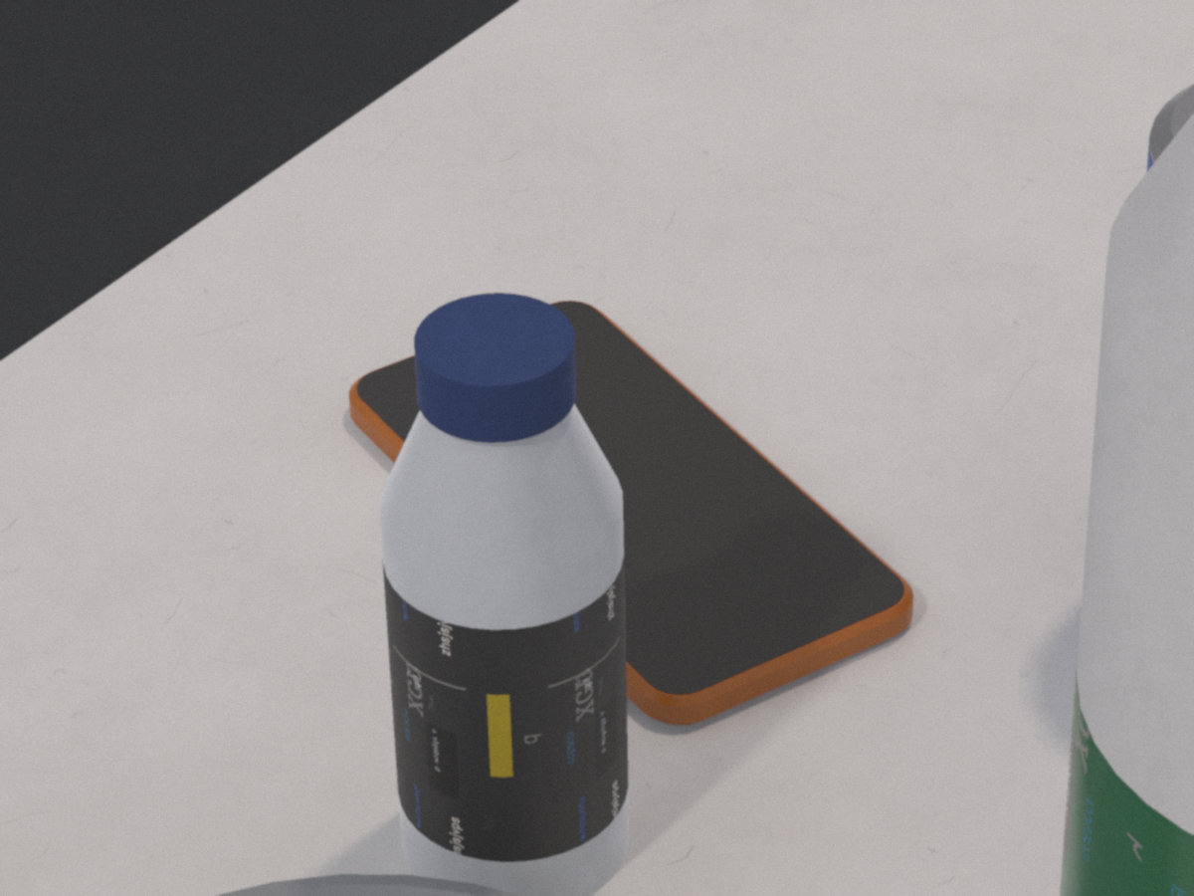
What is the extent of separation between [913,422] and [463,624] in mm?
205

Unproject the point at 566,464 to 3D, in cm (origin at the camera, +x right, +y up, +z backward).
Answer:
(-0.6, -0.3, -72.5)

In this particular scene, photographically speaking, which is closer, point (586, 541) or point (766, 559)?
point (586, 541)

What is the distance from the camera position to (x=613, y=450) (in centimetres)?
88.7

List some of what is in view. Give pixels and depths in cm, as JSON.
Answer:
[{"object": "bottle", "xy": [505, 610], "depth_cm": 72.9}]

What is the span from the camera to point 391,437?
0.894 metres

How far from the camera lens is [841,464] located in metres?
0.894

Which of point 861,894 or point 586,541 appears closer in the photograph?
point 586,541

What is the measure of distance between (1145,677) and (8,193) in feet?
7.250

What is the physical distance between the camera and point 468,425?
714 millimetres

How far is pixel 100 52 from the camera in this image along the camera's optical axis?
2.854 meters

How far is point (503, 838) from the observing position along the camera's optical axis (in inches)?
30.08

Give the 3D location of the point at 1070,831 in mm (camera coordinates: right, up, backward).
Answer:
(74, -60, -605)

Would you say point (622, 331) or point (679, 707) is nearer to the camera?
point (679, 707)

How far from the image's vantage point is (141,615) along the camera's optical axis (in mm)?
855

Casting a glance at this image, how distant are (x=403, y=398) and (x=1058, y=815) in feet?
0.645

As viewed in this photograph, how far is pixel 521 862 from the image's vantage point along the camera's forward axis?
76.8 centimetres

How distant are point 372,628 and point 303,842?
69 mm
